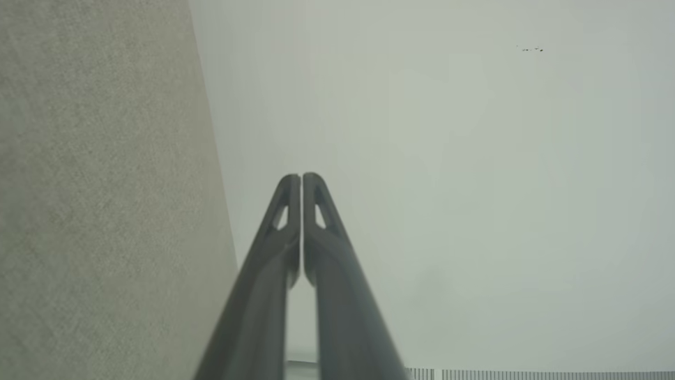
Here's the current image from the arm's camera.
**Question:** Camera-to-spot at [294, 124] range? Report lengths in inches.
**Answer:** 25.4 inches.

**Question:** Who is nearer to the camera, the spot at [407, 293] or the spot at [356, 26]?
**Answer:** The spot at [356, 26].

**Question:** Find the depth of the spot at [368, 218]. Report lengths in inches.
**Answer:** 32.0 inches.

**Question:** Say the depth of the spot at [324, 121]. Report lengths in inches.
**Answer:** 25.4 inches.

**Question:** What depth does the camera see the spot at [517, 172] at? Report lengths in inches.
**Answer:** 29.1 inches.

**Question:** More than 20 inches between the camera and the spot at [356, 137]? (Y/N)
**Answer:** Y.

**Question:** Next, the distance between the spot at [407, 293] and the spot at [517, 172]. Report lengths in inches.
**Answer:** 18.4 inches.

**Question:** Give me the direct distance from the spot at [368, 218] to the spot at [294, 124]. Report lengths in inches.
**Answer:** 11.7 inches.

